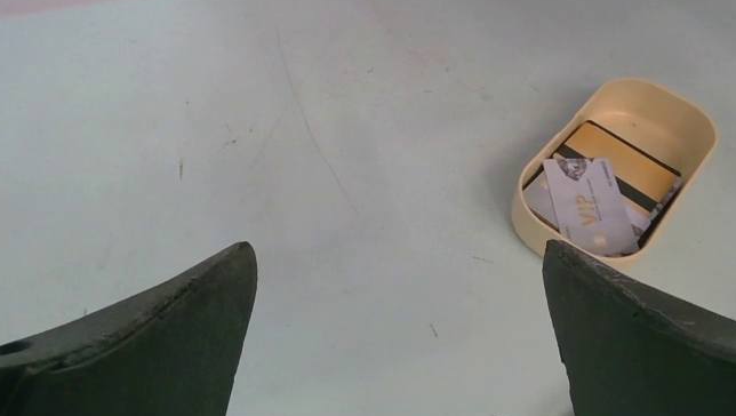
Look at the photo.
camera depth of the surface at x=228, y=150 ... 0.436 meters
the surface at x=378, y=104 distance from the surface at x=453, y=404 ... 0.270 meters
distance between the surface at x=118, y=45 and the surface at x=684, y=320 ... 0.569 meters
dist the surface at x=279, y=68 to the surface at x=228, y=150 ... 0.110 meters
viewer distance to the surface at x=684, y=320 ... 0.082 meters
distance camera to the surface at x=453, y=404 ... 0.313 meters
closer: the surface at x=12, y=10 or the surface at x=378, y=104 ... the surface at x=378, y=104
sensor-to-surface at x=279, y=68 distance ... 0.492 meters
